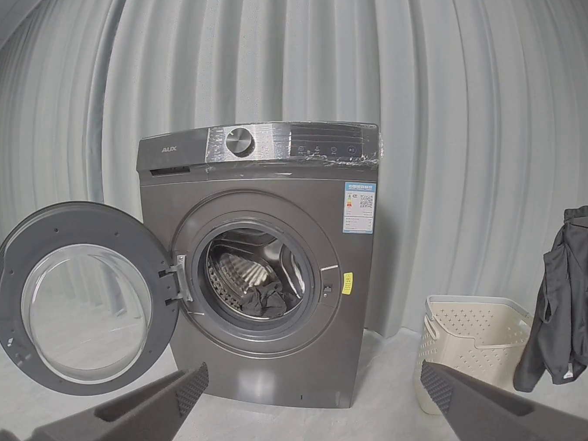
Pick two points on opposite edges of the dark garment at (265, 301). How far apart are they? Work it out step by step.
Actual span: about 13.8 cm
Edge pixels: (241, 307), (283, 297)
Span in pixels = sqrt((283 - 241)^2 + (307 - 297)^2) = 43 px
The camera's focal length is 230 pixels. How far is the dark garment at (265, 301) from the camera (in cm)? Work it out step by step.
Depth = focal length * actual span / span in pixels = 230 * 13.8 / 43 = 73.8 cm
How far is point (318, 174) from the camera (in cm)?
46.9
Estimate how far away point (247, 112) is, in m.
0.872
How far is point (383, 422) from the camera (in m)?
0.618
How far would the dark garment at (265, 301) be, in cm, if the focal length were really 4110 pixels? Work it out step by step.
Depth = focal length * actual span / span in pixels = 4110 * 13.8 / 43 = 1319.0 cm
